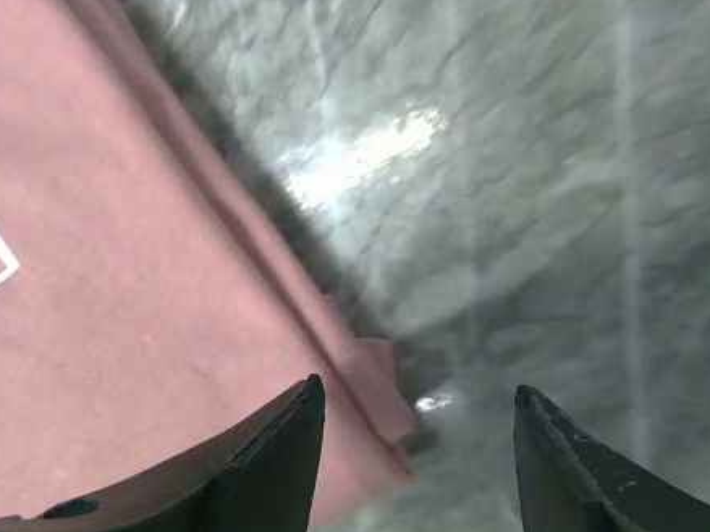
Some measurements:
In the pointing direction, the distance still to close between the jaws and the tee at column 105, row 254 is 2.8 cm.
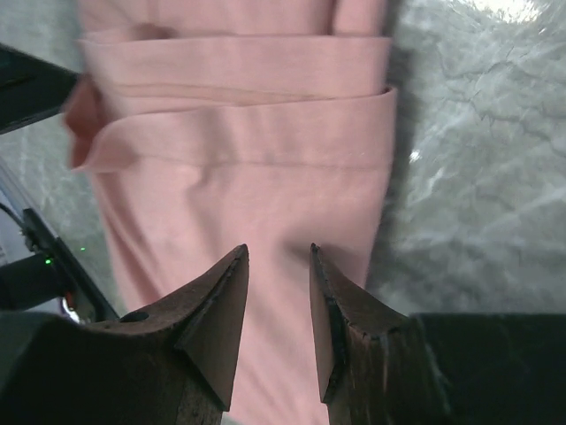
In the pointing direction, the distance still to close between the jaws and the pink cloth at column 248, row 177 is 3.6 cm.
